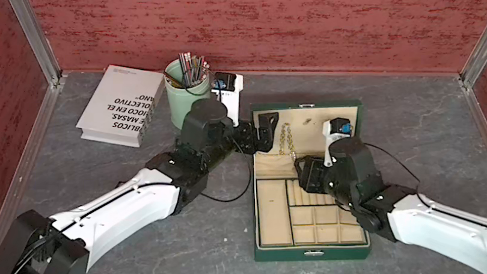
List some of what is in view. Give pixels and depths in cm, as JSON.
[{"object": "white book", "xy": [119, 109], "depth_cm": 109.3}, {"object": "coloured pencils bundle", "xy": [193, 69], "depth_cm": 104.2}]
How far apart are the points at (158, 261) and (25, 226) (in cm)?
46.9
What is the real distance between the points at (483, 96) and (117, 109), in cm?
99.9
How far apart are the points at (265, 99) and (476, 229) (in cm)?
71.2
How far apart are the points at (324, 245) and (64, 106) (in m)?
0.755
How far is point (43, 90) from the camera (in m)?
1.250
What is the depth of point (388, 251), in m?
0.913
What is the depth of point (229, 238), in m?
0.927
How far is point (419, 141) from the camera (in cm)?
109.7
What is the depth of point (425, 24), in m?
1.145
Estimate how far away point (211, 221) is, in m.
0.953
